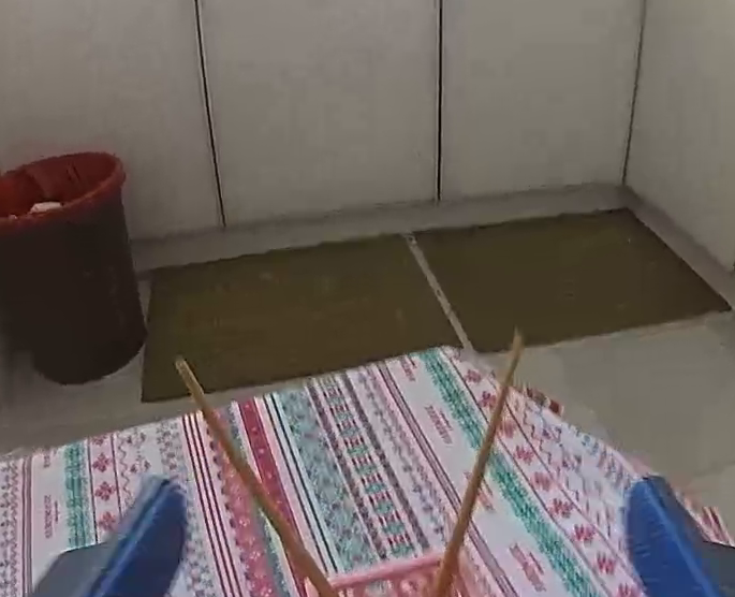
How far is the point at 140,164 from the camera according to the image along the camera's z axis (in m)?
1.105

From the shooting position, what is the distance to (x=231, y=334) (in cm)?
107.7

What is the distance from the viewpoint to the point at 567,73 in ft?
3.801

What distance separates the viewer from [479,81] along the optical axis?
44.97 inches

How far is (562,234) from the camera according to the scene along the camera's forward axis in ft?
4.248

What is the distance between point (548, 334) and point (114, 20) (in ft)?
2.874

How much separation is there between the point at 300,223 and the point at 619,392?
2.162 ft

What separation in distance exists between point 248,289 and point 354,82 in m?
0.410

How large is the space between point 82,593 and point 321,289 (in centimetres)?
109.5

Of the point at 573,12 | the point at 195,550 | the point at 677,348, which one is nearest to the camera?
the point at 195,550

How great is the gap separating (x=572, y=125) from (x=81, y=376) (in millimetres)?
1003

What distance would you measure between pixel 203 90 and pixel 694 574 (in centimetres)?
109.9

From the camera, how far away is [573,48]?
1131 millimetres

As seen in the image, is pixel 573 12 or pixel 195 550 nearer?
pixel 195 550

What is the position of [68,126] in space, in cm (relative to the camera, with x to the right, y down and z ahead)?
(-51.7, -29.6, 103.3)

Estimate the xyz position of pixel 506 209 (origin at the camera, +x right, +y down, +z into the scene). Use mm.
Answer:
(281, -180, 1316)

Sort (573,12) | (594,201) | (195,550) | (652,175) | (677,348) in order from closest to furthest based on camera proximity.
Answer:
(195,550) < (677,348) < (573,12) < (652,175) < (594,201)

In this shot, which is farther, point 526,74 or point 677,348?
point 526,74

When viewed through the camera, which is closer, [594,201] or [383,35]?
[383,35]

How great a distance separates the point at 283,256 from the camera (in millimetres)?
1268

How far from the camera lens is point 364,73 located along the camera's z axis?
1.096 meters

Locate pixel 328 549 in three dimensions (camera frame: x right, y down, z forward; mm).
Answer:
(-28, 168, 424)

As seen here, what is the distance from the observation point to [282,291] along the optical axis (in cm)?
117.0
